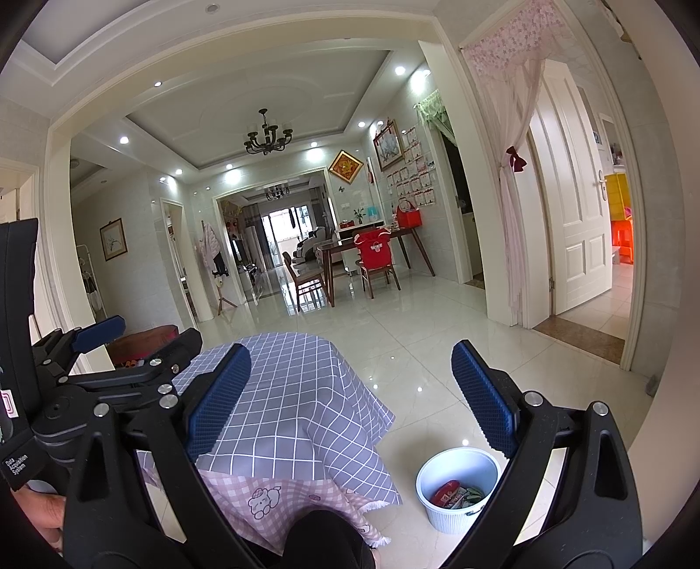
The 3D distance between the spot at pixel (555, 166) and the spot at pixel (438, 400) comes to 170 centimetres.
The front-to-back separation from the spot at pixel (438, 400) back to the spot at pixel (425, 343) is 62 centimetres.
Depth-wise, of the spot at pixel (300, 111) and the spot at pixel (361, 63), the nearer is the spot at pixel (361, 63).
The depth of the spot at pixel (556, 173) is 138 centimetres.
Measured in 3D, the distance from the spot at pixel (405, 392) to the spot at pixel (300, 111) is 356 centimetres.
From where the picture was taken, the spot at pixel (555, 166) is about 137 centimetres away.
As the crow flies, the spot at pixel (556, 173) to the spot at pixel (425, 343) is 156 centimetres.
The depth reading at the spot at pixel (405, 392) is 138 centimetres.
